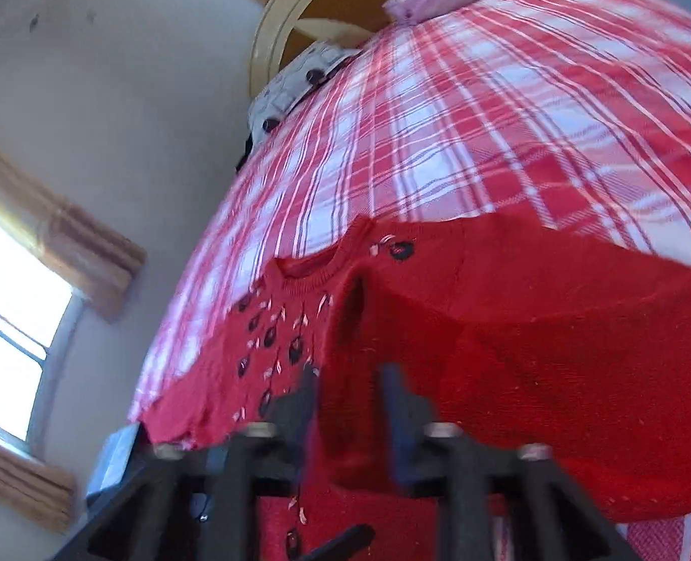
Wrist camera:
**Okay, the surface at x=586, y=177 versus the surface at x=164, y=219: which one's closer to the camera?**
the surface at x=586, y=177

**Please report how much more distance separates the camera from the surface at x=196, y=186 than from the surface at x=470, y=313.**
161.6 centimetres

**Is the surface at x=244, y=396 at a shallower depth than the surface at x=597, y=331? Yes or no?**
no

